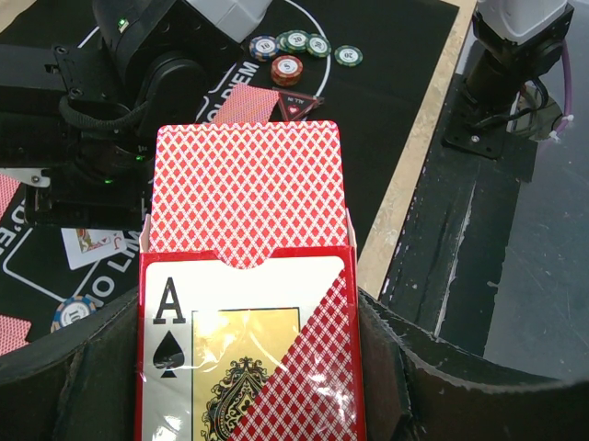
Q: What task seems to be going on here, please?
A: Handling a boxed deck of cards
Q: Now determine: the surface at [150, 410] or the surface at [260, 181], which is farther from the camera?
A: The surface at [260, 181].
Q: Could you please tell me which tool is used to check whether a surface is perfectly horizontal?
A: A spirit level
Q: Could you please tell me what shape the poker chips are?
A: Round and flat
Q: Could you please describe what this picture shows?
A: A red and white box of playing cards is held up close to the camera above a black poker mat with chips and scattered cards, with black robotic equipment nearby.
